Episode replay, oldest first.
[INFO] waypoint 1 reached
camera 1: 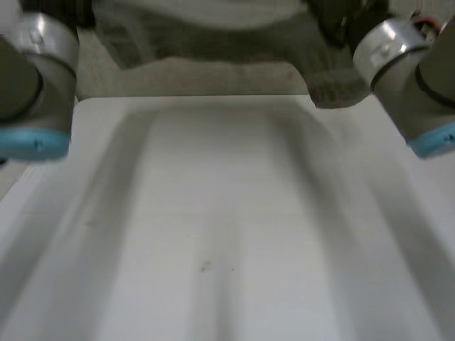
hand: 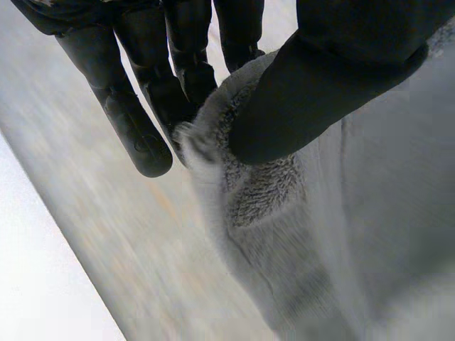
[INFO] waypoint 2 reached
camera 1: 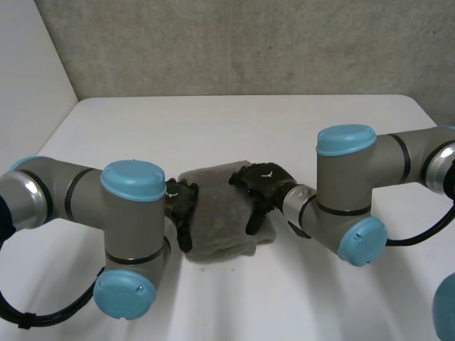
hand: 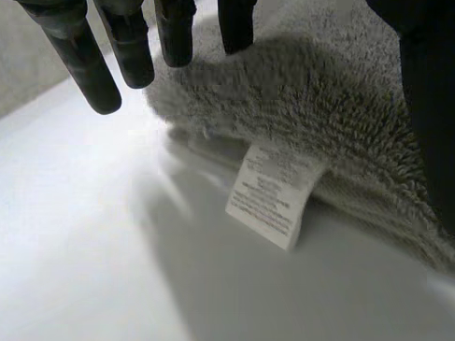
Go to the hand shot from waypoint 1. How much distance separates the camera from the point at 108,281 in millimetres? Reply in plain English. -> That's 581 mm.
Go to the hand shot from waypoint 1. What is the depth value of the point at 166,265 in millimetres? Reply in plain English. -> Roughly 573 mm from the viewpoint.
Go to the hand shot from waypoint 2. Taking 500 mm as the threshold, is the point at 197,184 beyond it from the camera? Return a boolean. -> False
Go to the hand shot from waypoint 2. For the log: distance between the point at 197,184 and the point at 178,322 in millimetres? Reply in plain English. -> Just about 135 mm.
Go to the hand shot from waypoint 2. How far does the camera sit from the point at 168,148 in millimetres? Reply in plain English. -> It's about 410 mm away.
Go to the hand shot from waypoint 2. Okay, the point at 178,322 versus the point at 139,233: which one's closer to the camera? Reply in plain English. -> The point at 178,322 is closer.
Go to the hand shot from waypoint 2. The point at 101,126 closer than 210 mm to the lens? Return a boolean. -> False
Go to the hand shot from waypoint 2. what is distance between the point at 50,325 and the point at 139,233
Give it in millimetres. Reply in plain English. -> The distance is about 102 mm.
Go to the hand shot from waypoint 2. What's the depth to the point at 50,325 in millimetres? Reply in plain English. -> Roughly 301 mm.
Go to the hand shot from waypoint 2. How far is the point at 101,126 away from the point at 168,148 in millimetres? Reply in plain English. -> Just about 128 mm.
